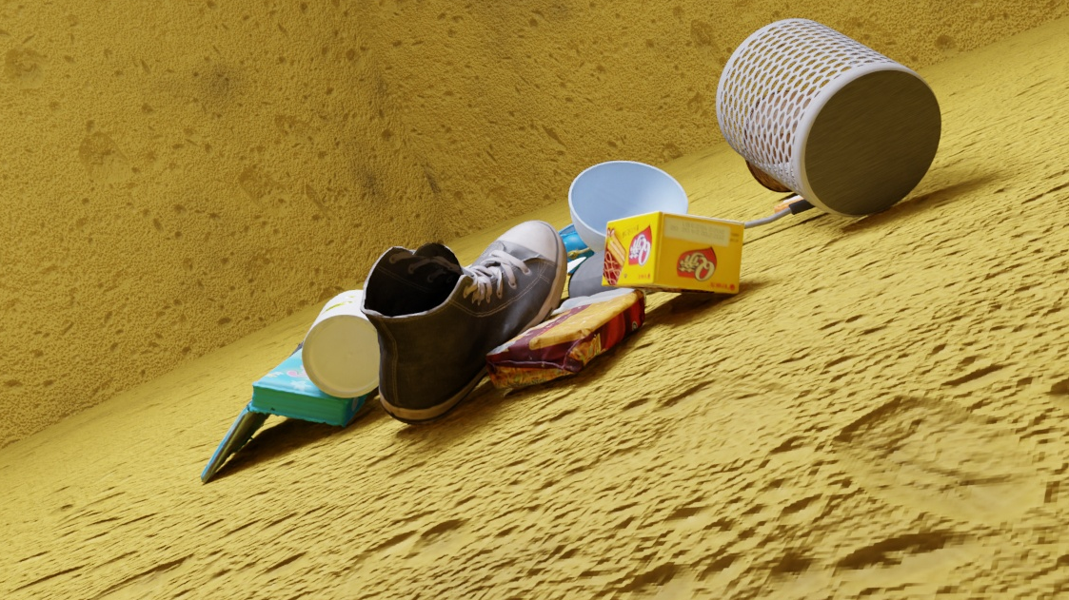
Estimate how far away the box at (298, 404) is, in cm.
91.9
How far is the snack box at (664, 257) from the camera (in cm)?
75.2
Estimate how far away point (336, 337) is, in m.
0.798
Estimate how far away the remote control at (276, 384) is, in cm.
97.5
